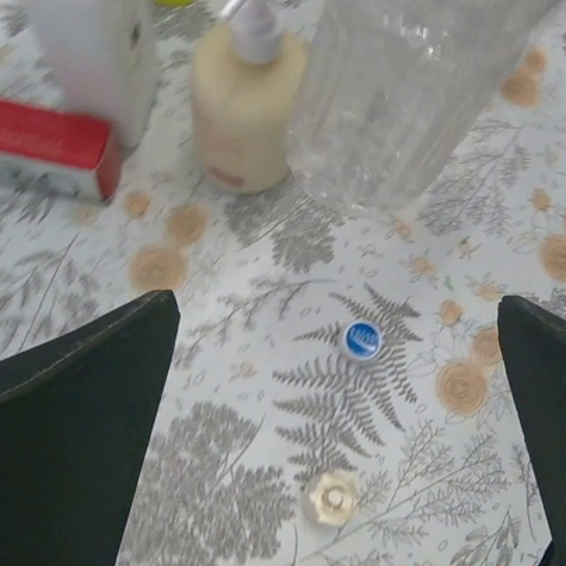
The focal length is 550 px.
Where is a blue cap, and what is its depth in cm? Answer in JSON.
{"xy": [362, 341], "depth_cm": 39.1}
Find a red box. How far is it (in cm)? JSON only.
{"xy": [0, 137], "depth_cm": 35.4}
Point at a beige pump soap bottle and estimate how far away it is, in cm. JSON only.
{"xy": [247, 109], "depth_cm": 32.3}
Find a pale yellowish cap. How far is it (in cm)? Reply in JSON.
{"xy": [331, 498], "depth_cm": 34.5}
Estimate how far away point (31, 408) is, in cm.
8.3
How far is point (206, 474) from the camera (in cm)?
35.5
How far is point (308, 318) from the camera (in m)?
0.404
